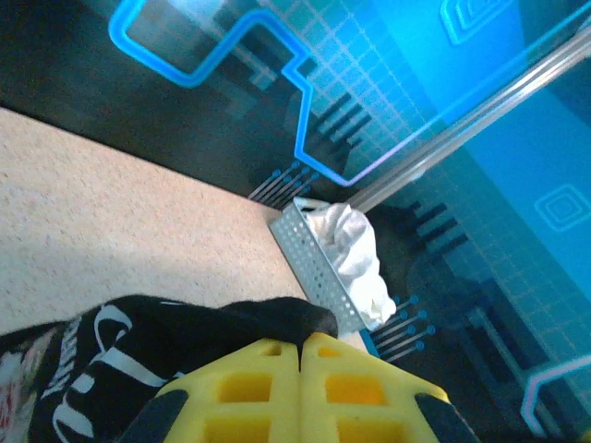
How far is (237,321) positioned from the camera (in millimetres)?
92

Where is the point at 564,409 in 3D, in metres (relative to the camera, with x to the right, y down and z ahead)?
(0.469, 0.328, 0.620)

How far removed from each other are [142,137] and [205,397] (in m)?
0.54

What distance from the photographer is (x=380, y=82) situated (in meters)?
0.63

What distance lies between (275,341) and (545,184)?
2.641 feet

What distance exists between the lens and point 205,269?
0.53 meters

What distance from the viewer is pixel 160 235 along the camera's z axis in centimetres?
50.1

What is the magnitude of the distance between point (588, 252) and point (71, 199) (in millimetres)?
831

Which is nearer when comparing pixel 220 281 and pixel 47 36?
pixel 47 36

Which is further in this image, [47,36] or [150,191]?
[150,191]

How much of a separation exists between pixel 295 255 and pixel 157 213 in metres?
0.30

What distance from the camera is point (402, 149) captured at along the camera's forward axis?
0.83m

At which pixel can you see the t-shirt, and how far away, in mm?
(212, 323), 96 mm

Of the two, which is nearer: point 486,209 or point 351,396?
point 351,396

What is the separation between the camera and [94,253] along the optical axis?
15.96 inches

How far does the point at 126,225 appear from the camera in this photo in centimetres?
46.6

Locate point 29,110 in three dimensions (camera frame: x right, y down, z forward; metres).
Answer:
(-0.330, -0.137, 0.440)

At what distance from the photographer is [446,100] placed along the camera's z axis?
2.405 ft
